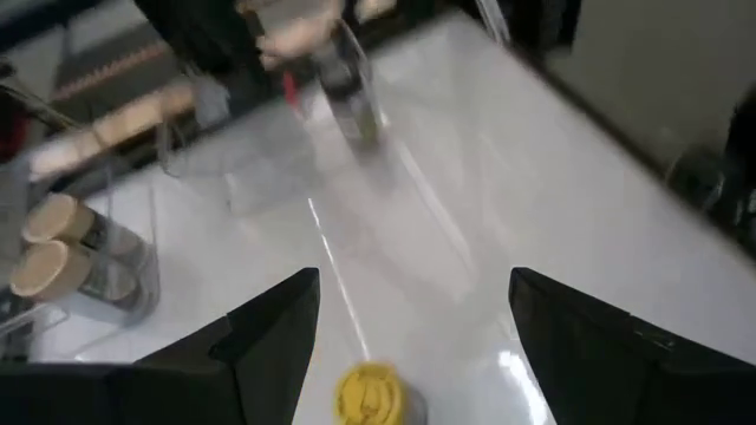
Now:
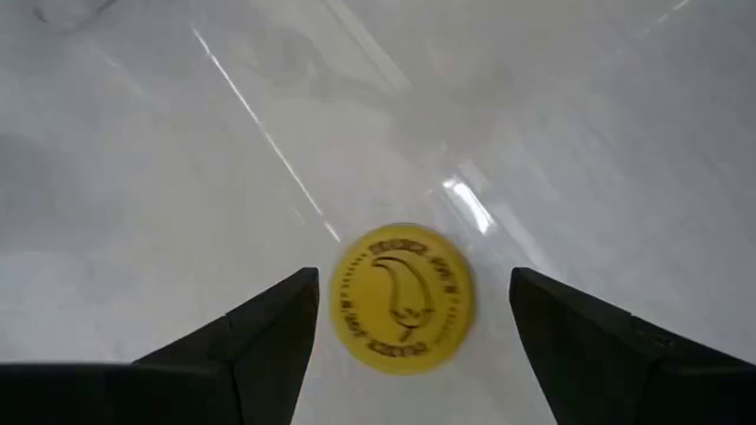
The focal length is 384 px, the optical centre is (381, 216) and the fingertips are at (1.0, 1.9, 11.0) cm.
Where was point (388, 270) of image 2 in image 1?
[364, 384]
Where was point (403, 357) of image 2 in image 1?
out of view
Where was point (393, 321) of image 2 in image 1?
[360, 411]
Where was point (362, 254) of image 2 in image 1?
[353, 373]
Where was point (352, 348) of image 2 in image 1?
[337, 424]
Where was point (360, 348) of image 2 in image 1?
[342, 424]
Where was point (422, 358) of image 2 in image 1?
out of view
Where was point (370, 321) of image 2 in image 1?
[349, 410]
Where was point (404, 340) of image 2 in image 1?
[363, 423]
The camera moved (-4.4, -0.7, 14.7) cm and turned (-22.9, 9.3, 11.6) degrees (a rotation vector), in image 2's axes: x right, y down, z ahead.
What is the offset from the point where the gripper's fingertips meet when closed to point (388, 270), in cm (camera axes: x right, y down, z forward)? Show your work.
In image 1: (364, 384)
Lens distortion: small
Without the rotation = (364, 384) rotated by (22.9, -9.3, -11.6) degrees = (321, 229)
Disparity in x = 321 - 388 = -67 px
Pixels from centre = 321 - 381 = -60 px
Depth = (focal length * move right - pixels from centre * move ahead) / disparity = (384 * (-4.4) - (-60) * 14.7) / (-67) = (-1689.6 - (-882)) / (-67) = -807.6 / (-67) = 12.1 cm
Right of the camera = (x - centre x) * depth / focal length = (388 - 381) * 12.1 / 384 = 0.2 cm
Down from the camera = (y - centre y) * depth / focal length = (270 - 216) * 12.1 / 384 = 1.7 cm
Offset = (right, down, depth) - fingertips = (0.2, 1.7, 12.1) - (1.0, 1.9, 11.0) = (-0.8, -0.2, 1.1) cm
If I closed now, would that point be between the fingertips? maybe
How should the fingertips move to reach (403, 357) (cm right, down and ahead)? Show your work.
In image 1: out of view, so can't triangulate
Depth ~ 12.0 cm
Right of the camera = (x - centre x) * depth / focal length = (403 - 381) * 12.0 / 384 = 0.7 cm
Down from the camera = (y - centre y) * depth / focal length = (357 - 216) * 12.0 / 384 = 4.4 cm
Offset = (right, down, depth) - fingertips = (0.7, 4.4, 12.0) - (1.0, 1.9, 11.0) = (-0.3, 2.5, 1.0) cm
If I closed now, would that point be between the fingertips? no
